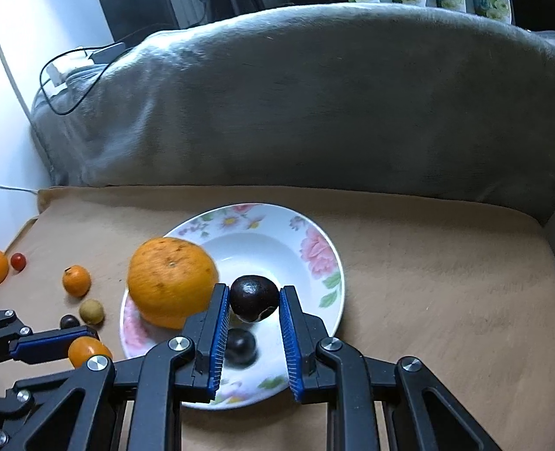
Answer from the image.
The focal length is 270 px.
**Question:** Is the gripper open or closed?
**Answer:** Partly open, around a dark round object

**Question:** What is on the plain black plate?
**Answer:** The plate is white with flowers; it holds an orange fruit and a dark round object

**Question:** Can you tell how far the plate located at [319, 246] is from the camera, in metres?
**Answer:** 0.204 meters

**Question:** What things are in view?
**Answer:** Floral plate, orange fruit, small round fruits, dark balls, gripper, grey cushioned surface, brown paper, black cable

